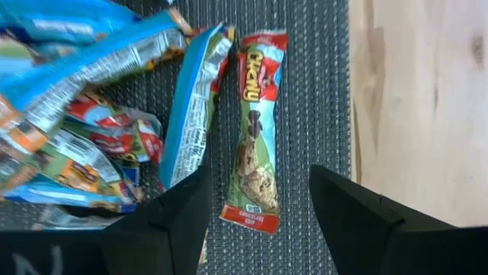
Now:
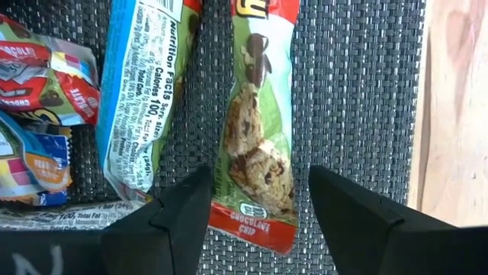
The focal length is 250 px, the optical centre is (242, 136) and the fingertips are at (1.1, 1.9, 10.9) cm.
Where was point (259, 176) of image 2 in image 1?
[256, 187]
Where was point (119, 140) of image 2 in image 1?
[176, 169]
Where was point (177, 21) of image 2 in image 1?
[207, 100]
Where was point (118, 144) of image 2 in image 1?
[176, 172]
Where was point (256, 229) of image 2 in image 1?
[255, 220]
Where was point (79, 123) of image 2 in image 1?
[147, 160]
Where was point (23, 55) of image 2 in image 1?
[119, 122]
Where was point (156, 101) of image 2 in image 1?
[196, 146]
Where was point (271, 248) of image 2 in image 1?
[264, 231]
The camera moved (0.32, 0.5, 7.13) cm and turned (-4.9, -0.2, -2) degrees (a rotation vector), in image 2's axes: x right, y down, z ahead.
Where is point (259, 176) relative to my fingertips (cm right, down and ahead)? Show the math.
Match in image 1: (256, 187)
Lens distortion: small
With the camera's turn undone = (256, 187) rotated by (4.9, 0.2, 2) degrees = (255, 166)
Parallax in y = 166 - 176 = -10 px
Pixels from centre = 166 - 136 = 30 px
Depth = (focal length * move down - pixels from centre * move ahead) / parallax = (250 * 0.5 - 30 * 7.13) / (-10) = (125 - 213.9) / (-10) = -88.9 / (-10) = 8.9 cm
Right of the camera = (x - centre x) * depth / focal length = (259 - 242) * 8.9 / 250 = 0.6 cm
Down from the camera = (y - centre y) * depth / focal length = (176 - 136) * 8.9 / 250 = 1.4 cm
Offset = (right, down, depth) - fingertips = (0.6, 1.4, 8.9) - (1.1, 1.9, 10.9) = (-0.5, -0.5, -2.0) cm
Between the fingers? maybe
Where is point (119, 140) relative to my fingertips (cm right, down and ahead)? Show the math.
Match in image 1: (176, 169)
Lens distortion: small
With the camera's turn undone = (176, 169) rotated by (4.9, 0.2, 2) degrees = (177, 145)
Parallax in x = 177 - 119 = 58 px
Pixels from centre = 177 - 242 = -65 px
Depth = (focal length * move right - pixels from centre * move ahead) / parallax = (250 * 0.32 - (-65) * 7.13) / 58 = (80 - (-463.45)) / 58 = 543.45 / 58 = 9.4 cm
Right of the camera = (x - centre x) * depth / focal length = (119 - 242) * 9.4 / 250 = -4.6 cm
Down from the camera = (y - centre y) * depth / focal length = (140 - 136) * 9.4 / 250 = 0.2 cm
Offset = (right, down, depth) - fingertips = (-4.6, 0.2, 9.4) - (1.1, 1.9, 10.9) = (-5.7, -1.7, -1.5) cm
Between the fingers? no
